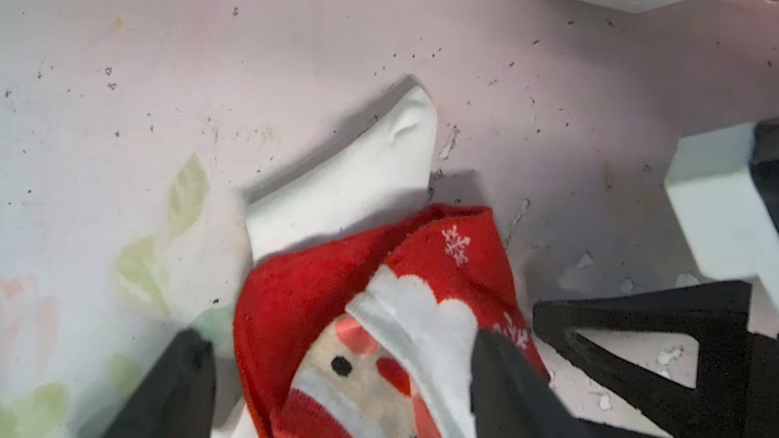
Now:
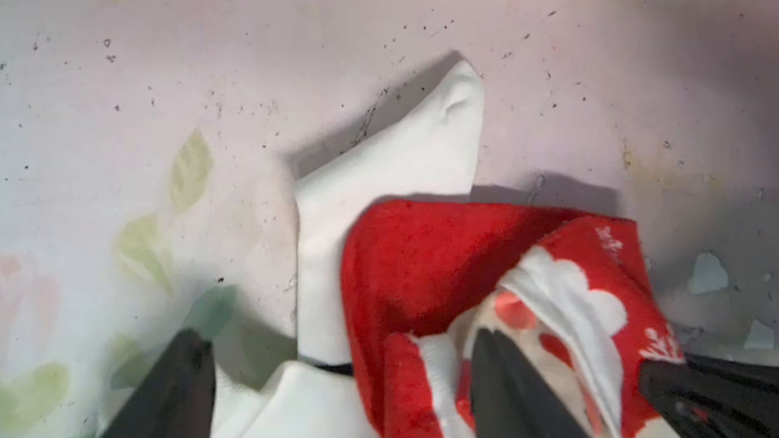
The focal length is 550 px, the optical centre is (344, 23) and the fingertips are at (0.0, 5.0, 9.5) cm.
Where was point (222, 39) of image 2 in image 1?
[219, 67]
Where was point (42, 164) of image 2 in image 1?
[45, 188]
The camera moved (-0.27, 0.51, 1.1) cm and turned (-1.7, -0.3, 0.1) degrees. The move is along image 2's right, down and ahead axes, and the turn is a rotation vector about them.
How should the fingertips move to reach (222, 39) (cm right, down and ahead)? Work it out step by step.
Match in image 1: (219, 67)
Lens distortion: small, but non-square pixels can throw off triangulation
Estimated depth ≈ 24.0 cm
Right of the camera = (x - centre x) × depth / focal length = (222 - 344) × 24.0 / 550 = -5.3 cm
Down from the camera = (y - centre y) × depth / focal length = (39 - 23) × 24.0 / 550 = 0.7 cm
From the fingertips = (right, down, depth) - fingertips = (-5.3, 0.7, 24.0) - (0.0, 5.0, 9.5) = (-5.3, -4.3, 14.5) cm
Would the fingertips close on that exact spot? no
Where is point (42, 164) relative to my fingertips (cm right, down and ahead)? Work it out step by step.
Match in image 1: (45, 188)
Lens distortion: small
With the camera's turn undone = (45, 188) rotated by (1.7, 0.3, -0.1) degrees = (51, 170)
Disparity in x = 51 - 42 = 9 px, too small to triangulate
Estimated depth ≈ 22.2 cm
Right of the camera ≈ -12.1 cm
Down from the camera ≈ 5.3 cm
From the fingertips = (right, down, depth) - fingertips = (-12.1, 5.3, 22.2) - (0.0, 5.0, 9.5) = (-12.1, 0.3, 12.7) cm
Would the fingertips close on that exact spot? no
